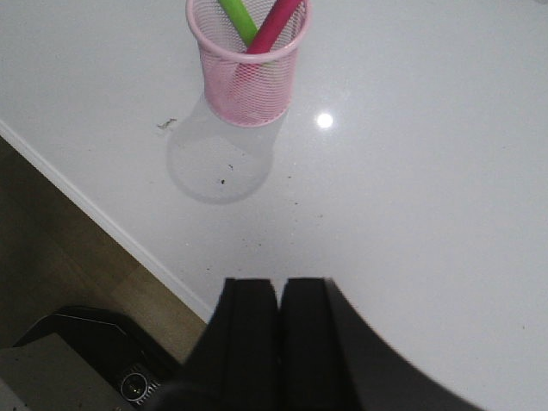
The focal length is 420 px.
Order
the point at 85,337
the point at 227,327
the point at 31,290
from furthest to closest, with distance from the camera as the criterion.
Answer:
the point at 31,290, the point at 85,337, the point at 227,327

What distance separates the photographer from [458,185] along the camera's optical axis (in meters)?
0.380

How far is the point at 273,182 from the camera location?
14.50 inches

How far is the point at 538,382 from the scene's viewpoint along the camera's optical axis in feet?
1.075

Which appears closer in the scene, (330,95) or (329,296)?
(329,296)

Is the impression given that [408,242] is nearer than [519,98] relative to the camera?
Yes

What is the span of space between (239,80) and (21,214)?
1113 millimetres

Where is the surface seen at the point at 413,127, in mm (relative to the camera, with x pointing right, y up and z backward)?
(130, 73, -397)

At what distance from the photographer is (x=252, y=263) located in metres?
0.343

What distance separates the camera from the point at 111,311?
1.112m

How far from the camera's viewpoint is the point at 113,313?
3.595 ft

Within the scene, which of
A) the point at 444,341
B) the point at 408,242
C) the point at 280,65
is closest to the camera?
the point at 280,65

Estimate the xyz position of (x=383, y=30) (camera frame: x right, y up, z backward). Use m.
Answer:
(0.112, 0.178, -0.432)

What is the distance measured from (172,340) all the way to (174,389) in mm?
1097

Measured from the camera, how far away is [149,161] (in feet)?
1.202

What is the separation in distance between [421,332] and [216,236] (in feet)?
0.584

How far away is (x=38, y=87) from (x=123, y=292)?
33.32 inches

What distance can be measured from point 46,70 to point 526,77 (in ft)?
1.511

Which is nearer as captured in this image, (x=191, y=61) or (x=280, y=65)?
(x=280, y=65)

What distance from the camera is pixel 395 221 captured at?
14.32 inches

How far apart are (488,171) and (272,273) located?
0.716 ft

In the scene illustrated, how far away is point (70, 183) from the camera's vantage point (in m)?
0.355

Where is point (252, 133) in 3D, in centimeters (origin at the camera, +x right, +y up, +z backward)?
(-1.9, 6.6, -38.2)
